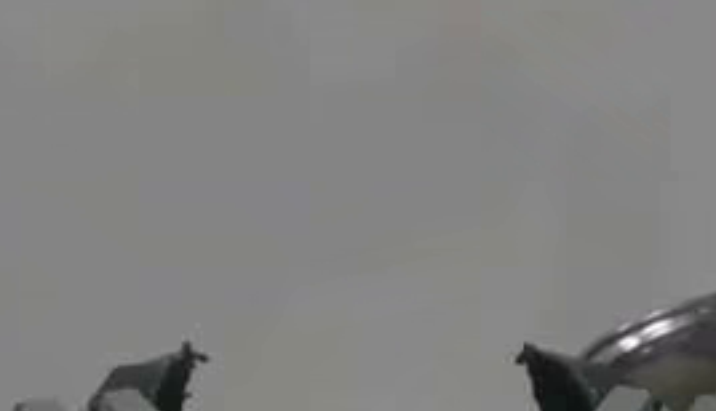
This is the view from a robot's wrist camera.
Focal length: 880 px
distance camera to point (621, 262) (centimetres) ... 71.3
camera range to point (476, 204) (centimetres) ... 69.3
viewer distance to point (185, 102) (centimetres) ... 65.5
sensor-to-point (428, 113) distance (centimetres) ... 67.7
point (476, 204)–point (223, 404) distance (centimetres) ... 25.4
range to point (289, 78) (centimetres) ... 66.1
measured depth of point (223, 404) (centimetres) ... 69.6
